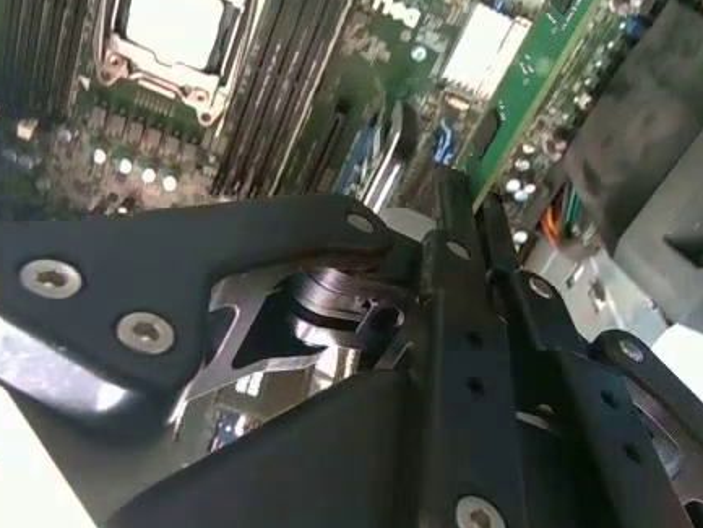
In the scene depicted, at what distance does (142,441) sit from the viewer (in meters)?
0.078

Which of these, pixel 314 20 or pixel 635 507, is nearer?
pixel 635 507

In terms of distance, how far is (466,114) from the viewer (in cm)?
35.4

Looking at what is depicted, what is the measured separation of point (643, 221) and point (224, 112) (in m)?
0.228

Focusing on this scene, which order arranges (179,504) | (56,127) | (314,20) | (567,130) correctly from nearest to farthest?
(179,504)
(314,20)
(567,130)
(56,127)

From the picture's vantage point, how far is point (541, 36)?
154 millimetres

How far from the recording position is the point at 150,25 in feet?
1.100

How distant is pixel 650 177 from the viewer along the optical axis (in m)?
0.253

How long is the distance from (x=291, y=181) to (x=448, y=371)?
310 millimetres

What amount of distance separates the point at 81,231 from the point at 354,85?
0.926 feet

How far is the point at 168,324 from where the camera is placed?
80 mm

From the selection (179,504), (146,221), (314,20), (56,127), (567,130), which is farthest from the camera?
(56,127)

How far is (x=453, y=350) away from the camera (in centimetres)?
8.9

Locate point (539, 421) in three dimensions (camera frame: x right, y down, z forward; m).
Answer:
(0.029, 0.024, 0.096)

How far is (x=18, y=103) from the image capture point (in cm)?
37.1

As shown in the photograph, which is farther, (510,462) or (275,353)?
(275,353)

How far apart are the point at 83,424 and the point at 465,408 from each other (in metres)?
0.044

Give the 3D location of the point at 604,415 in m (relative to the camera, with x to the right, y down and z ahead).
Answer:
(0.036, 0.021, 0.088)

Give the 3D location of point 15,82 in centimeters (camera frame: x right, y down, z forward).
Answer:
(-18.2, -10.0, 36.5)

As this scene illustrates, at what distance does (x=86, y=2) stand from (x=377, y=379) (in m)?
0.322

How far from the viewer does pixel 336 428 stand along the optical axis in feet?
0.260

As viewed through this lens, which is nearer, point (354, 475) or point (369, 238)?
point (354, 475)

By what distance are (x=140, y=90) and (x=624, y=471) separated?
1.126ft
